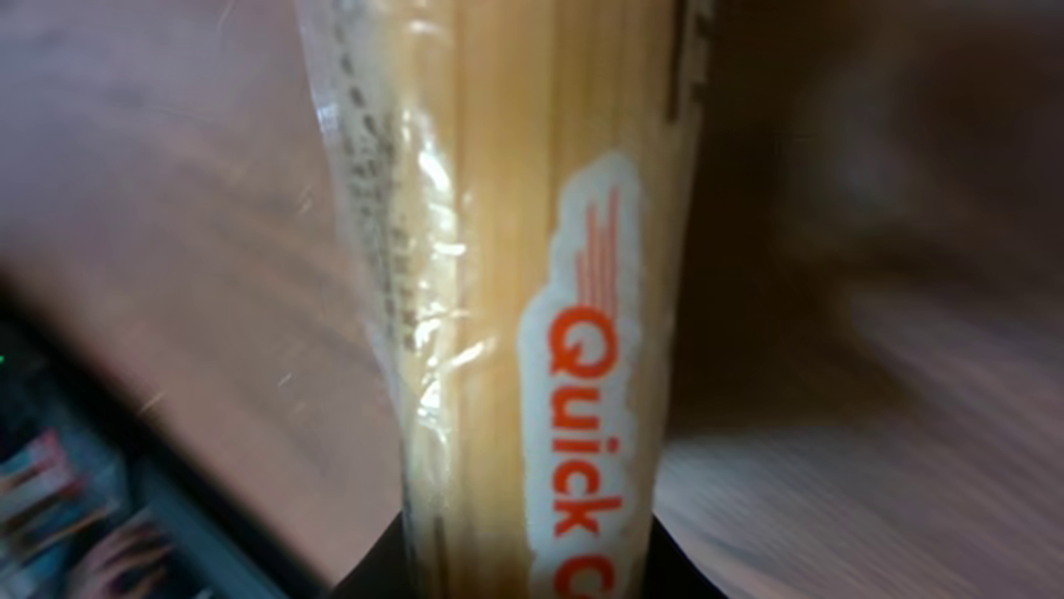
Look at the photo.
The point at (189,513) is 0.015 meters above the table.
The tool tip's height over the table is 0.052 meters.
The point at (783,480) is 0.000 meters above the table.
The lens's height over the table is 0.113 meters.
